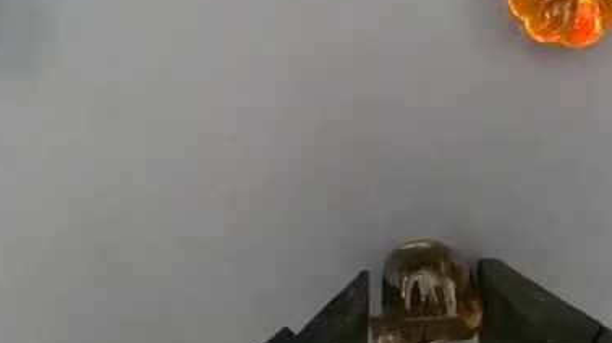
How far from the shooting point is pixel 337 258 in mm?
108

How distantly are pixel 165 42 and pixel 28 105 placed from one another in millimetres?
32

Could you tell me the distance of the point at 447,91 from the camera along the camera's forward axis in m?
0.104

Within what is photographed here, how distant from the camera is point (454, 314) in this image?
93 millimetres

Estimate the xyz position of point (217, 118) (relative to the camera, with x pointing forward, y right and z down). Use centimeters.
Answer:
(11.0, -1.8, -1.1)

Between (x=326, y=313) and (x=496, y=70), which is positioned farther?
(x=496, y=70)

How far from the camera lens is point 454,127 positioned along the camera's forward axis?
0.104 meters

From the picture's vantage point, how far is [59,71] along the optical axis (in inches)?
4.46

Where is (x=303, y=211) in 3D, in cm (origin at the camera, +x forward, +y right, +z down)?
(10.9, 0.0, 0.8)

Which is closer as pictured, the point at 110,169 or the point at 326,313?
the point at 326,313

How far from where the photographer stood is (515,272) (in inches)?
3.70

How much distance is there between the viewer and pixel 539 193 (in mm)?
103

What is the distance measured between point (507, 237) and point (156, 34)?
8.3cm

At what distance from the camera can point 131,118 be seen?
11.2cm

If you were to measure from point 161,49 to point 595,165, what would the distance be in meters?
0.091

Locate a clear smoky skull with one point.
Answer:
(421, 298)

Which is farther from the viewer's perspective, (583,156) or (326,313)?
(583,156)

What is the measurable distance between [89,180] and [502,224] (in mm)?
86
